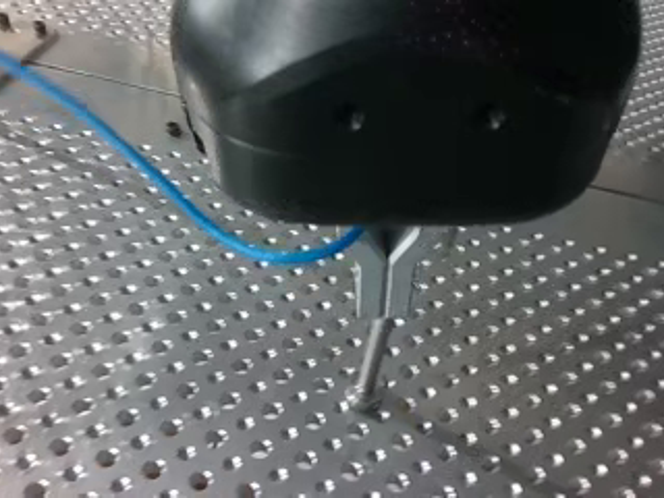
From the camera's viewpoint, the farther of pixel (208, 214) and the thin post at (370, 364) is pixel (208, 214).
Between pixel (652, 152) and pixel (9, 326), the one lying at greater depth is pixel (652, 152).
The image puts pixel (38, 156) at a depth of 39.5cm.
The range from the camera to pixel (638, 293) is 37.6cm.
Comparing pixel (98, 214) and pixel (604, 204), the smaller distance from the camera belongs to pixel (98, 214).
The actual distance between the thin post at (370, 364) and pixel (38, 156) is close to 25.6cm.
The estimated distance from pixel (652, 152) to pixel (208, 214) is 35.1cm.
